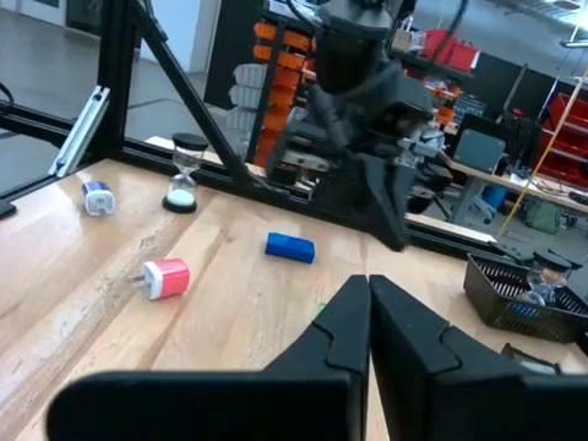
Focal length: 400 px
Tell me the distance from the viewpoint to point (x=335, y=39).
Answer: 33.8 cm
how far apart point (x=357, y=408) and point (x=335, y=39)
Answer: 35.0 cm
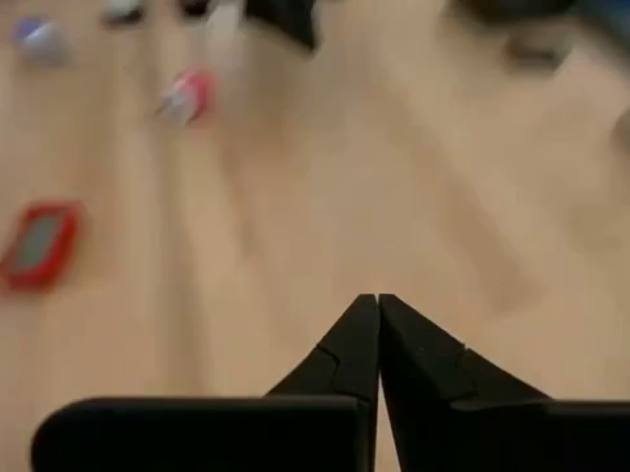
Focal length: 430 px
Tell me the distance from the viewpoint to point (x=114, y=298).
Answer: 28.2 cm
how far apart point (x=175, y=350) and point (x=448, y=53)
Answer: 46.4 cm
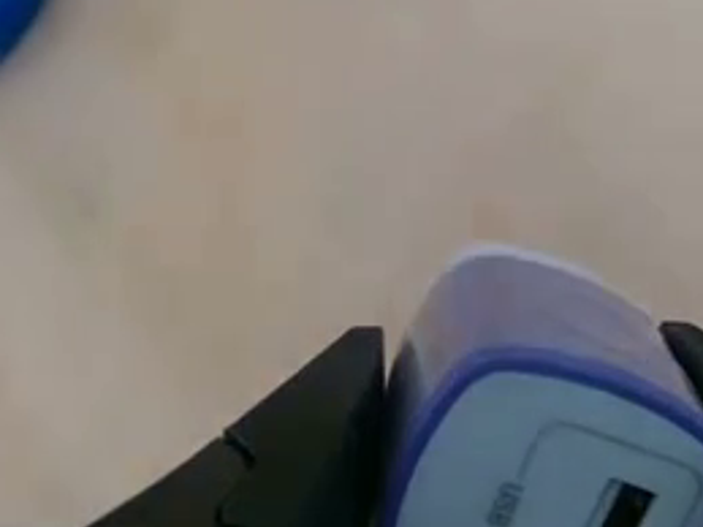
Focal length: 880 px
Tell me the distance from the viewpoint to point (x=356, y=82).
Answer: 23.6 cm
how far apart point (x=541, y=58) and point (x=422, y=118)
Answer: 3.5 cm
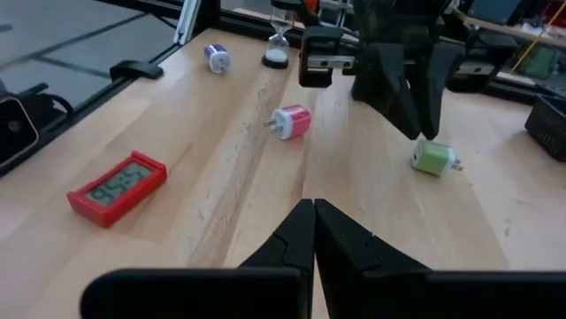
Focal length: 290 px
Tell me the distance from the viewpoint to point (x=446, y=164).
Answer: 30.7 cm
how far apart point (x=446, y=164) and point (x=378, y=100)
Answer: 12.5 cm
